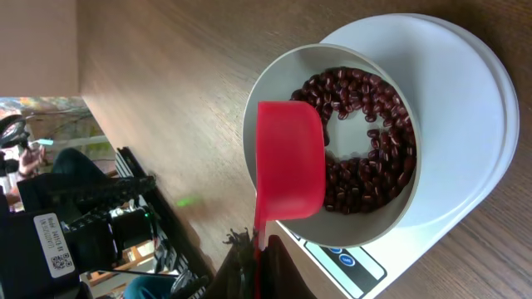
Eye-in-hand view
### Find the distance between the white bowl at (x=248, y=105) and the camera. Roughly is fine.
19 centimeters

### how far sideways is the white bowl at (x=248, y=105) from the tool tip
Roughly is fine.
left: 1 centimeter

### Is moving up or moving down in the wrist cam view what aims the gripper at the white bowl at (x=248, y=105)?
up

